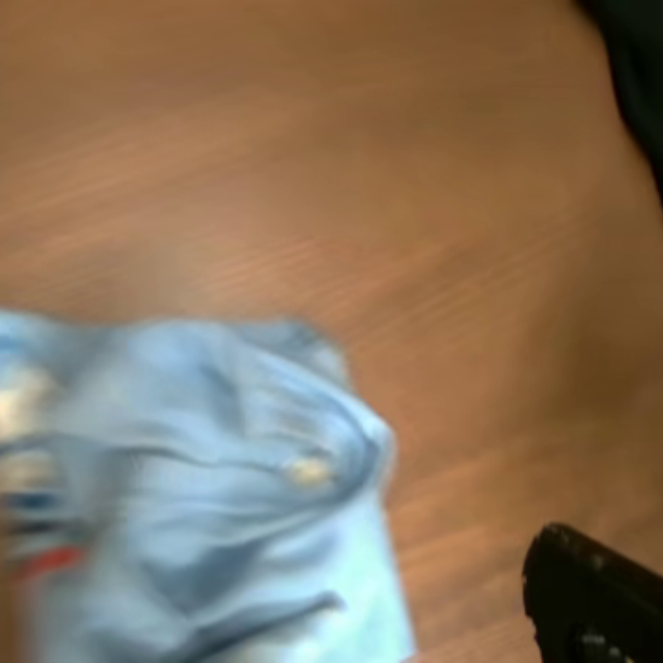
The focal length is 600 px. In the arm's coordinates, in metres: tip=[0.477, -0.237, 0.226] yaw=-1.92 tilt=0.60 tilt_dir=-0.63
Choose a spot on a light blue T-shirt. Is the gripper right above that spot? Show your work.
Light blue T-shirt: at (185, 448)
Spot straight below the gripper: (171, 452)
Gap right in the image ≈ 0.006 m
Gap up in the image ≈ 0.002 m
Image right, in the arm's axes = (cos(yaw), sin(yaw)) = (cos(-1.92), sin(-1.92)) = (-0.342, -0.940)
Image up, in the arm's axes = (-sin(yaw), cos(yaw)) = (0.940, -0.342)
Move = gap right × image right + gap up × image up = 0.006 × (-0.342, -0.940) + 0.002 × (0.940, -0.342) = (0.000, -0.006) m
New position = tip + move = (0.477, -0.237) + (0.000, -0.006) = (0.477, -0.243) m
Length of the move = √(0.000² + (-0.006)²) = 0.006 m
Lined up (within 0.02 m)? 0.006 < 0.02, so yes
